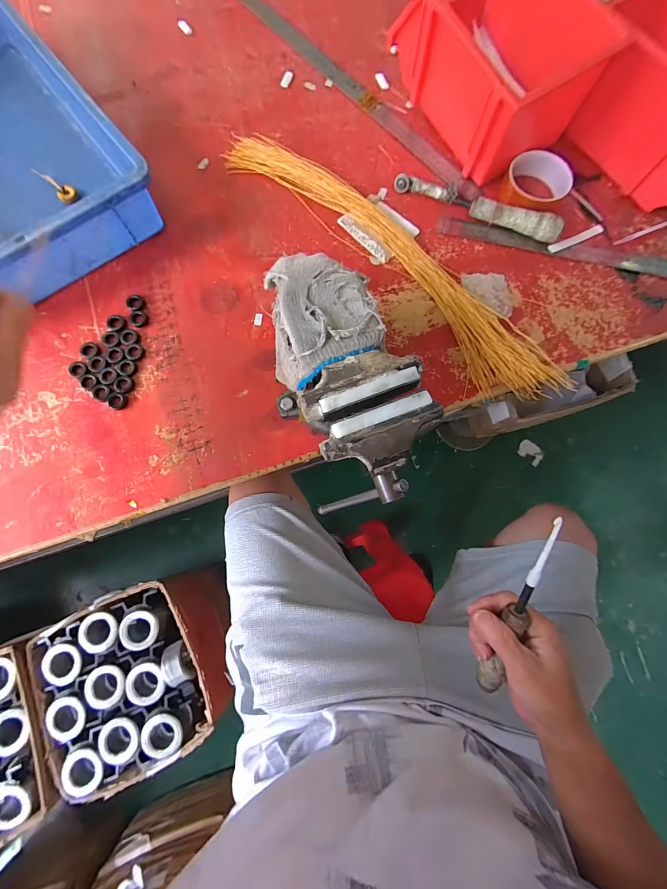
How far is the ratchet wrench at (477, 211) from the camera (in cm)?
43.2
